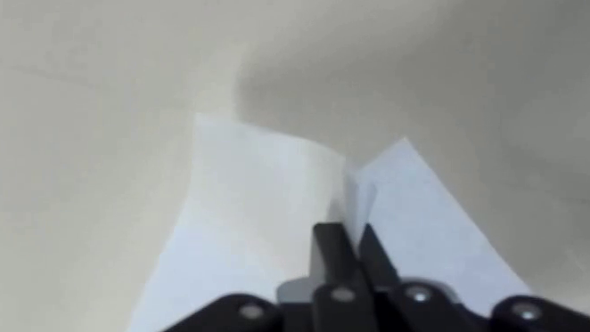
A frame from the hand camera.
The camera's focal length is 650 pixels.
Query: Tell me the distance between the camera and pixel (407, 101).
Result: 22.7 centimetres.
Query: Let me know the depth of pixel (161, 245).
Result: 24.2 centimetres.
Query: Roughly how far is pixel (145, 194) from pixel (407, 101) in the actual scene?
Result: 9.7 centimetres.
Query: What is the depth value of pixel (216, 28)?
Result: 20.5 centimetres.
Query: How much distance separates the camera from pixel (117, 103)?
Result: 21.2 centimetres.
Query: the depth at pixel (529, 86)?
Result: 23.0 centimetres.
Query: What's the distance to pixel (142, 240) from the camera position?
Result: 24.0 centimetres.
